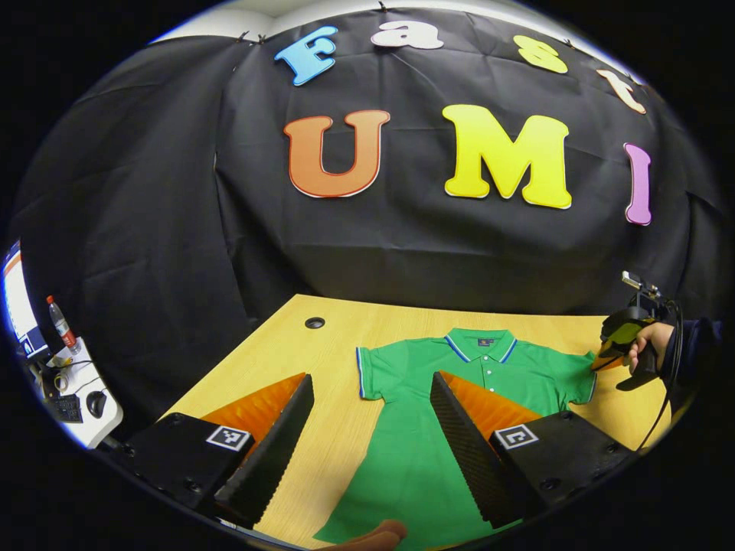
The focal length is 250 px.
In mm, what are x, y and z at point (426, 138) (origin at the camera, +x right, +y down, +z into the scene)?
(143, -392, 515)

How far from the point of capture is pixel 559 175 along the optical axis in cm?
42.1

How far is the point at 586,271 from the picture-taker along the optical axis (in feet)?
1.557

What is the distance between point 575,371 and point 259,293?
0.940 meters

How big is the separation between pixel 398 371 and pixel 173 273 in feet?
2.270

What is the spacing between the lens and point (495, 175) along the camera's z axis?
482mm

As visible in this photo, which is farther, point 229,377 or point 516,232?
point 516,232

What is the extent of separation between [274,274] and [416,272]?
452 millimetres

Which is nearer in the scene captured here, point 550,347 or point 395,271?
point 550,347

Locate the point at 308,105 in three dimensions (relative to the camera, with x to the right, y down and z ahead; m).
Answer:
(-0.184, -0.585, 0.559)

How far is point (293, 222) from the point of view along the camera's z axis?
66.8 centimetres

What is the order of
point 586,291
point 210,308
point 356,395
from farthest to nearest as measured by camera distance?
point 210,308
point 586,291
point 356,395

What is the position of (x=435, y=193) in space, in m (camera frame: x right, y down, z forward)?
(0.163, -0.226, 0.549)

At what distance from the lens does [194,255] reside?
2.031 feet

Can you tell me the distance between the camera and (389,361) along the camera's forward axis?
0.464m

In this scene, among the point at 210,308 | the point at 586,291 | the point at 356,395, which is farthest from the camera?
the point at 210,308

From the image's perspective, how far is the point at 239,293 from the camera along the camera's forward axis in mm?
771

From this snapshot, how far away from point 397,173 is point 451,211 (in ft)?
0.563

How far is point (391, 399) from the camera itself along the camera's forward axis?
1.204ft

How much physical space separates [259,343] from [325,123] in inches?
27.10

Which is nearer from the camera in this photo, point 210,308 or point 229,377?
point 229,377

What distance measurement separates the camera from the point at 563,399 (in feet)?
0.910

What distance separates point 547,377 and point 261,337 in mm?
648
